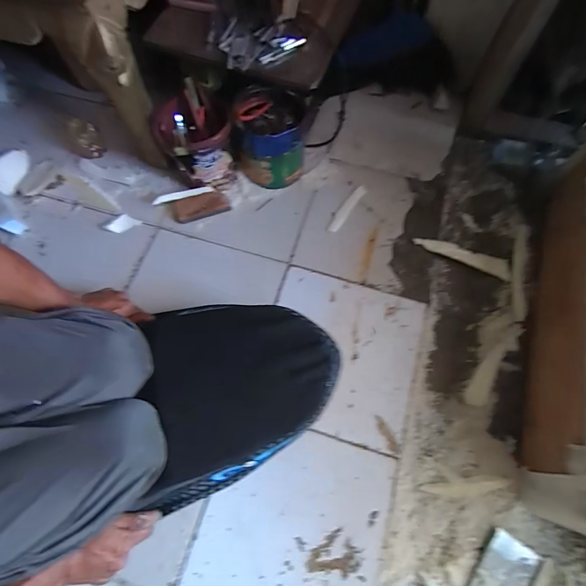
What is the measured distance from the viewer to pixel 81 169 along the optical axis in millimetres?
782

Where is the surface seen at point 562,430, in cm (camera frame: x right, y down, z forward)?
(39.8, 20.3, 50.9)

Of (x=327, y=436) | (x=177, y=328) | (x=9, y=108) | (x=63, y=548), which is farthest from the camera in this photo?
(x=9, y=108)

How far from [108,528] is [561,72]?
1179 millimetres

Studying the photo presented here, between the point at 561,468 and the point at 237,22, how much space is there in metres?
0.882

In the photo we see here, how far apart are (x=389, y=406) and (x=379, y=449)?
0.075m

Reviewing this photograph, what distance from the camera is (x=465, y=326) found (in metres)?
0.692

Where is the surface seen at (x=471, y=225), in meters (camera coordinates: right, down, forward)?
(0.399, -0.152, 0.771)

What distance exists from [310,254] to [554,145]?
0.634 meters

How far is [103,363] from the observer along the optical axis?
44.5cm

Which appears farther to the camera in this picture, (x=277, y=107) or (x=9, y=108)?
(x=9, y=108)

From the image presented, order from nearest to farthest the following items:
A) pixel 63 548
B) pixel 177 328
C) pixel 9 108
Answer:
pixel 63 548
pixel 177 328
pixel 9 108

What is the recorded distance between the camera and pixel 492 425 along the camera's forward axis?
610mm

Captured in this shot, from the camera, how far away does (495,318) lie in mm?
689

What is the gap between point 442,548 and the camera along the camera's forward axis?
54.3 cm

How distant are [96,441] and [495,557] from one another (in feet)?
1.987

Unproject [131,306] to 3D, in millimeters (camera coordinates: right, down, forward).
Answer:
(-289, 25, 618)

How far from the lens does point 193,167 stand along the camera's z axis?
0.686 m

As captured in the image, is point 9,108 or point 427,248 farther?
point 9,108

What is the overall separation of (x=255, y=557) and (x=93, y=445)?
32.2 cm

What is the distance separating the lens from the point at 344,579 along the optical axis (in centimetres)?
52.5

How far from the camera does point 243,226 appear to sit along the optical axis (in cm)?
74.9
